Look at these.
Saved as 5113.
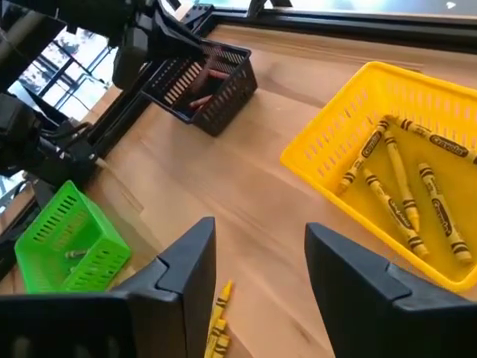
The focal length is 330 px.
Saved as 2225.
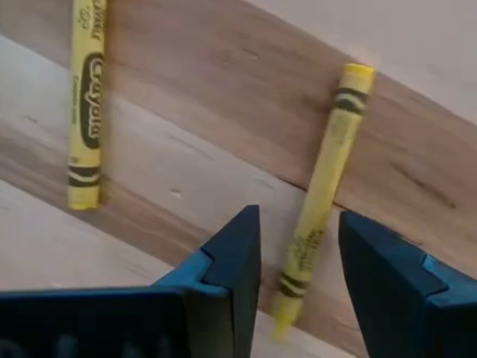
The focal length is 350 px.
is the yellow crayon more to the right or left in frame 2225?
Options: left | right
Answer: right
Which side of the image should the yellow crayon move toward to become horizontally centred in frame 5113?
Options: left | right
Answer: left
